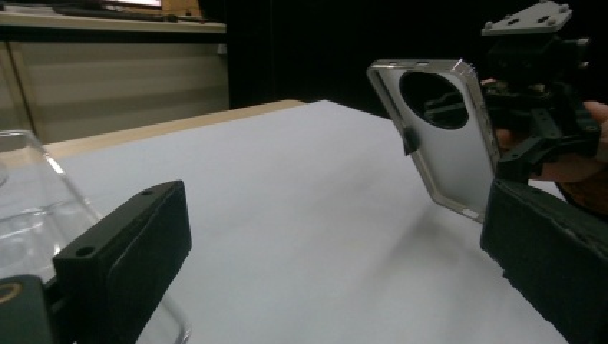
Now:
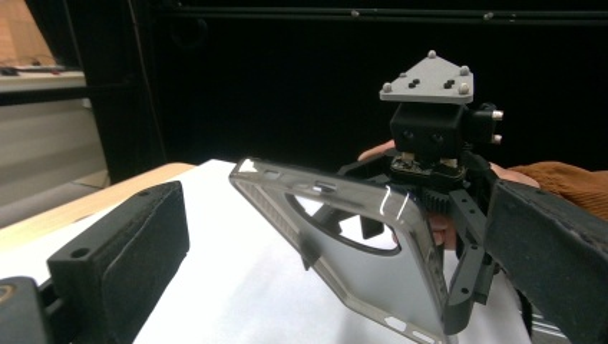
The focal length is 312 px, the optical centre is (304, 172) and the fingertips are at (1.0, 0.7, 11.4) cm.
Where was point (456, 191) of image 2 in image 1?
[537, 108]
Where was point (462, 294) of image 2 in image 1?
[512, 157]
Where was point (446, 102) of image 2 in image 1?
[535, 32]
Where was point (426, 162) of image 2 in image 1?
[516, 88]
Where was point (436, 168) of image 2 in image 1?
[523, 91]
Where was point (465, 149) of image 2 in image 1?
[557, 80]
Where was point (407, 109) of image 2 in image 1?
[504, 43]
